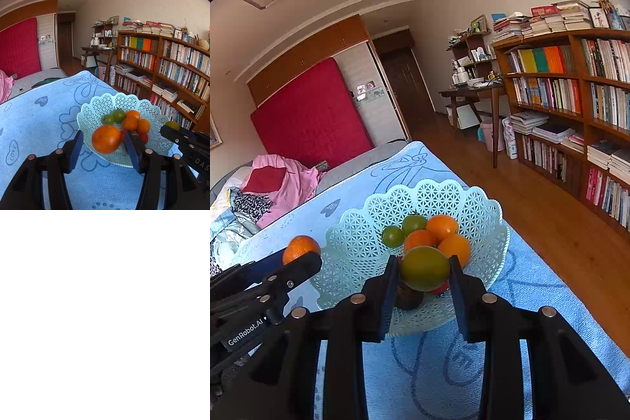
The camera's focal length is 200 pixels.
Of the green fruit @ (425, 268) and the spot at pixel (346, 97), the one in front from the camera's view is the green fruit @ (425, 268).
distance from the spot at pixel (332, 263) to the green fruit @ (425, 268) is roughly 15.8 cm
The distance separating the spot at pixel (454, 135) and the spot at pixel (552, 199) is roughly 208.6 cm.
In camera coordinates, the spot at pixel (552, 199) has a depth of 115.1 cm.
